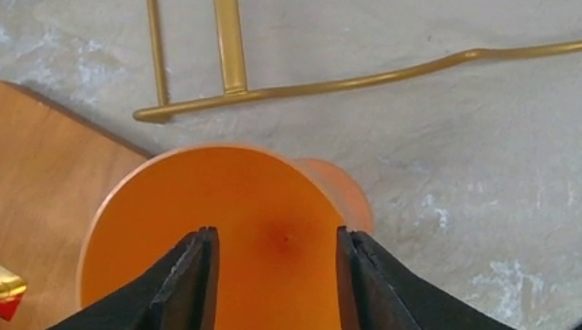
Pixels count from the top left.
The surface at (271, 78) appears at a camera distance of 330 mm.
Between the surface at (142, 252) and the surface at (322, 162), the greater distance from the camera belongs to the surface at (322, 162).
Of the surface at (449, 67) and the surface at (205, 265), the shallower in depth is the surface at (205, 265).
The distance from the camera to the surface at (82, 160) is 327 mm.
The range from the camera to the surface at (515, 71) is 307 mm.
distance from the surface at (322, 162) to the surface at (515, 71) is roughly 112 mm
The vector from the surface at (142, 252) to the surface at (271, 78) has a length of 162 mm.
